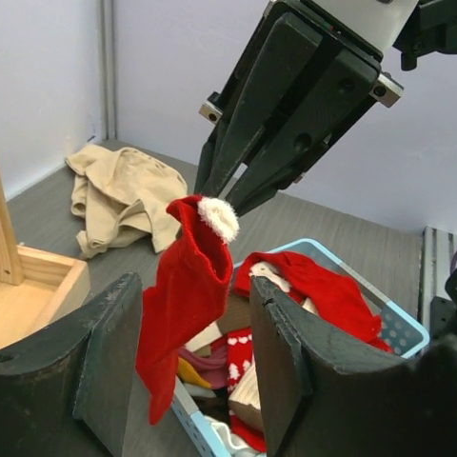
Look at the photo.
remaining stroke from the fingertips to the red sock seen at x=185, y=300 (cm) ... 1.3
